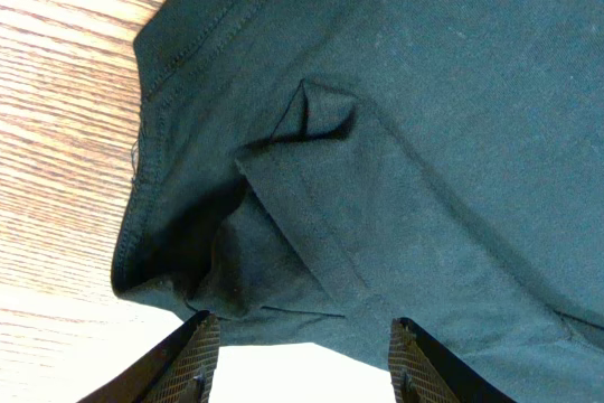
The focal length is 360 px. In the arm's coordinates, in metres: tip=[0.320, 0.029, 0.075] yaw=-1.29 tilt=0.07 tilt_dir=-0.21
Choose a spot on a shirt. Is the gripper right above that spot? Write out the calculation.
Shirt: at (452, 168)
Going straight down, the gripper lands at: (299, 208)
Error right in the image ≈ 0.071 m
Error up in the image ≈ 0.018 m
Image right, in the arm's axes = (cos(yaw), sin(yaw)) = (cos(-1.29), sin(-1.29)) = (0.277, -0.961)
Image up, in the arm's axes = (-sin(yaw), cos(yaw)) = (0.961, 0.277)
Move = error right · image right + error up · image up = 0.071 · (0.277, -0.961) + 0.018 · (0.961, 0.277) = (0.037, -0.063) m
Target = tip + move = (0.320, 0.029) + (0.037, -0.063) = (0.357, -0.034) m
Length of the move = √(0.037² + (-0.063)²) = 0.073 m
Lined up (within 0.02 m)? 0.073 ≥ 0.02, so no
